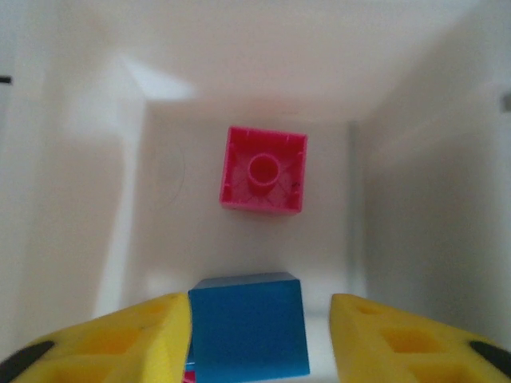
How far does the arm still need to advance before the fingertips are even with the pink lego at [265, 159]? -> 5.0 cm
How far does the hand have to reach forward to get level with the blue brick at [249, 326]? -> 0.8 cm
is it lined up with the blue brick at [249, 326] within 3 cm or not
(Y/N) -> Y
